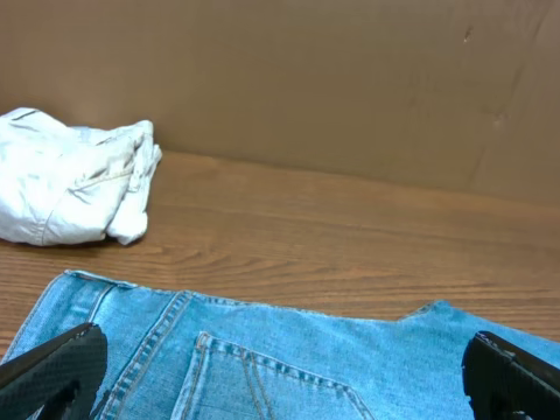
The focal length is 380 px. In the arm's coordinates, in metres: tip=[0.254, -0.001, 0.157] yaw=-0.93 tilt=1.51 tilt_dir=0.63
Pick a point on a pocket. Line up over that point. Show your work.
Pocket: pixel (242, 385)
Going straight down, the gripper lands: below the picture
Offset right in the picture ~ -0.005 m
Offset up in the picture ~ 0.097 m
Picture right, in the arm's axes = (cos(yaw), sin(yaw)) = (cos(-0.93), sin(-0.93)) = (0.598, -0.802)
Picture up, in the arm's axes = (-sin(yaw), cos(yaw)) = (0.802, 0.598)
Move = offset right * picture right + offset up * picture up = -0.005 * (0.598, -0.802) + 0.097 * (0.802, 0.598) = (0.075, 0.062) m
New position = tip + move = (0.254, -0.001) + (0.075, 0.062) = (0.329, 0.061) m
Length of the move = sqrt(0.075**2 + 0.062**2) = 0.097 m
Already lined up (within 0.02 m)? 0.097 >= 0.02, so no
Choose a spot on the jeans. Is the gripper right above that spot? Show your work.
Jeans: pixel (215, 357)
Going straight down, the gripper lands: below the picture
Offset right in the picture ~ -0.027 m
Offset up in the picture ~ 0.118 m
Picture right, in the arm's axes = (cos(yaw), sin(yaw)) = (cos(-0.93), sin(-0.93)) = (0.598, -0.802)
Picture up, in the arm's axes = (-sin(yaw), cos(yaw)) = (0.802, 0.598)
Move = offset right * picture right + offset up * picture up = -0.027 * (0.598, -0.802) + 0.118 * (0.802, 0.598) = (0.078, 0.092) m
New position = tip + move = (0.254, -0.001) + (0.078, 0.092) = (0.332, 0.091) m
Length of the move = sqrt(0.078**2 + 0.092**2) = 0.121 m
Lined up (within 0.02 m)? 0.121 >= 0.02, so no
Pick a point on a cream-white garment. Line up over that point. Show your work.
Cream-white garment: pixel (28, 180)
Going straight down, the gripper lands: below the picture
Offset right in the picture ~ -0.235 m
Offset up in the picture ~ 0.262 m
Picture right, in the arm's axes = (cos(yaw), sin(yaw)) = (cos(-0.93), sin(-0.93)) = (0.598, -0.802)
Picture up, in the arm's axes = (-sin(yaw), cos(yaw)) = (0.802, 0.598)
Move = offset right * picture right + offset up * picture up = -0.235 * (0.598, -0.802) + 0.262 * (0.802, 0.598) = (0.070, 0.345) m
New position = tip + move = (0.254, -0.001) + (0.070, 0.345) = (0.324, 0.344) m
Length of the move = sqrt(0.070**2 + 0.345**2) = 0.352 m
Already lined up (within 0.02 m)? 0.352 >= 0.02, so no
